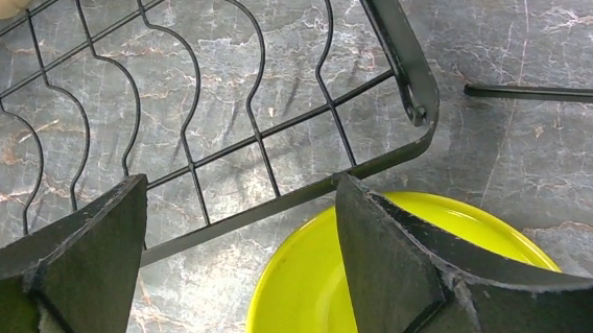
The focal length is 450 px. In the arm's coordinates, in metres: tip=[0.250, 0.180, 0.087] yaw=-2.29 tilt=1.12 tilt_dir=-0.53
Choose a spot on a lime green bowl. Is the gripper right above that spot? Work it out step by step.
Lime green bowl: at (301, 332)
Where the gripper would land: (298, 195)
Error right in the picture ≈ 0.005 m
Error up in the picture ≈ -0.058 m
Picture right, in the arm's axes = (cos(yaw), sin(yaw)) = (cos(-2.29), sin(-2.29)) = (-0.659, -0.752)
Picture up, in the arm's axes = (-sin(yaw), cos(yaw)) = (0.752, -0.659)
Move = error right × picture right + error up × picture up = 0.005 × (-0.659, -0.752) + (-0.058) × (0.752, -0.659) = (-0.047, 0.034) m
Target = tip + move = (0.250, 0.180) + (-0.047, 0.034) = (0.203, 0.214) m
Distance to move = √((-0.047)² + 0.034²) = 0.058 m
Lined up (within 0.02 m)? 0.058 ≥ 0.02, so no
